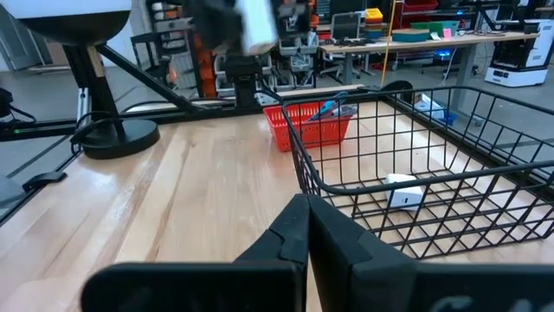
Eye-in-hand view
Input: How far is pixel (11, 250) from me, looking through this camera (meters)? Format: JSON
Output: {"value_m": 0.338}
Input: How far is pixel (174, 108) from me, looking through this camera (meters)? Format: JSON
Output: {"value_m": 0.753}
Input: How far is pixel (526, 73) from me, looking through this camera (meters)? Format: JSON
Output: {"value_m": 3.499}
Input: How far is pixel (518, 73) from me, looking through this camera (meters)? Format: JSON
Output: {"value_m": 3.499}
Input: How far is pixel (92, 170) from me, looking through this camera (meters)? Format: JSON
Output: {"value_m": 0.511}
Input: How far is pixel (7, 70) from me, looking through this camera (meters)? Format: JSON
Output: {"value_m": 4.510}
